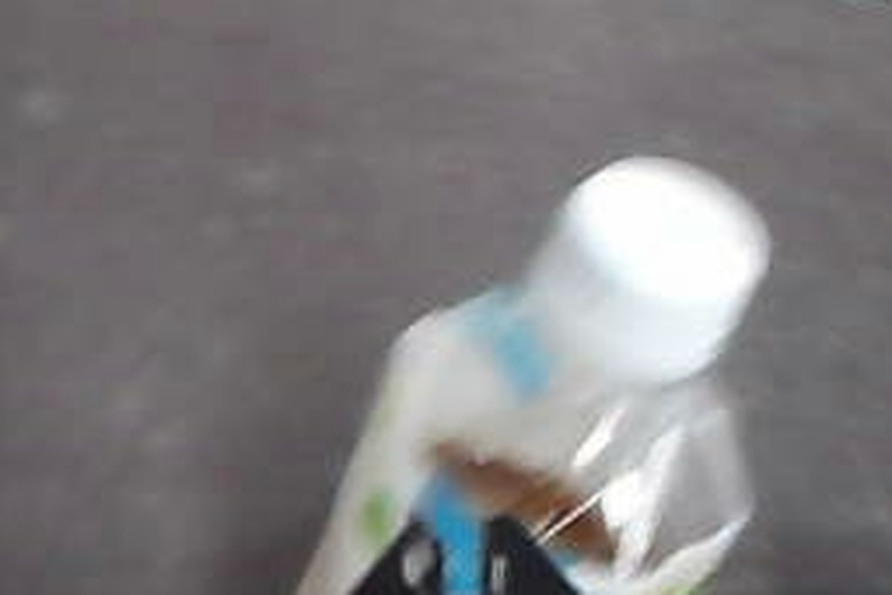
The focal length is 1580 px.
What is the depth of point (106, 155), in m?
0.557
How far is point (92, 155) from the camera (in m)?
0.554
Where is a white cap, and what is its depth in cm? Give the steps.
Location: (641, 274)
Edge pixels: (552, 222), (740, 316)
Size in pixels = √((740 - 552)² + (316 - 222)²) = 210 px
True size ≈ 3.1 cm
Distance from the camera = focal length · true size / size in pixels = 1580 · 3.1 / 210 = 23.3 cm
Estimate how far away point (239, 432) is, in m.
0.474
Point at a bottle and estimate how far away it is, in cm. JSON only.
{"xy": [557, 404], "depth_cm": 24.2}
